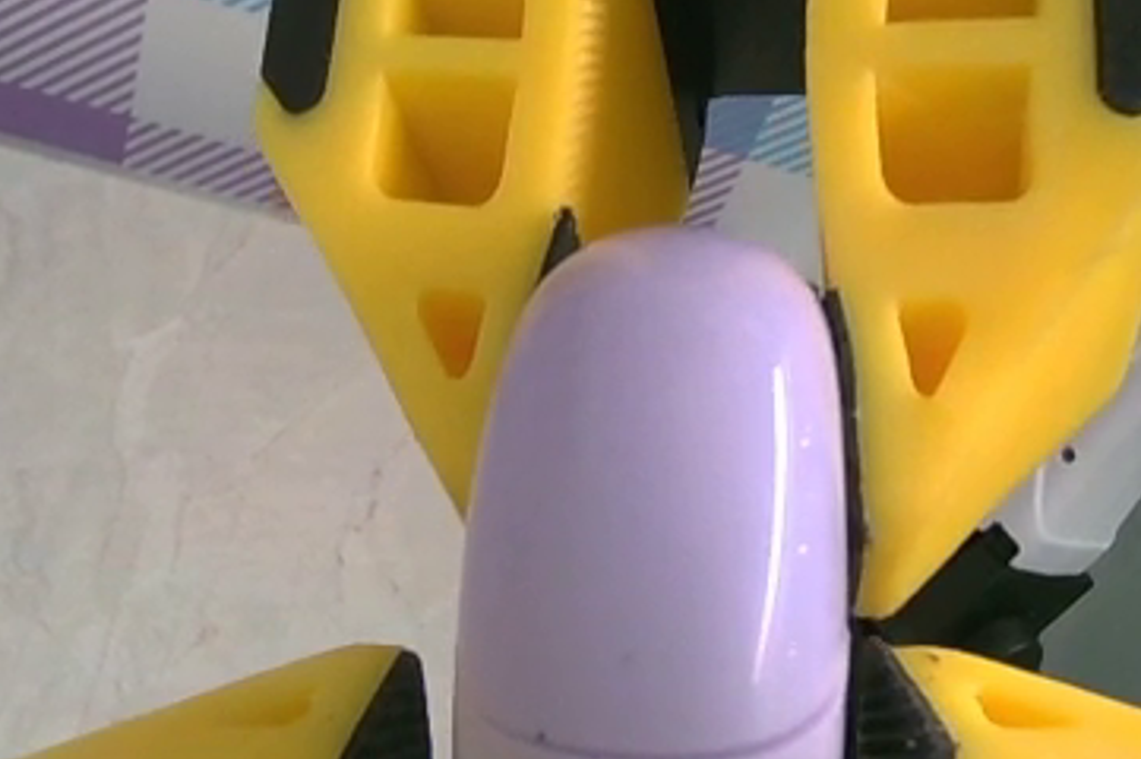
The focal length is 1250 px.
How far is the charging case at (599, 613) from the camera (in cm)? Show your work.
Real span ~ 2.1 cm
Opposite edges: (461, 607), (846, 624)
Span in the image = sqrt((846 - 461)**2 + (624 - 607)**2) = 385 px
Depth = focal length * real span / span in the image = 1250 * 2.1 / 385 = 6.8 cm
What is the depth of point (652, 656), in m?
0.06
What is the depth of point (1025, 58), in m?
0.08
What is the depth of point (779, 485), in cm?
6.6
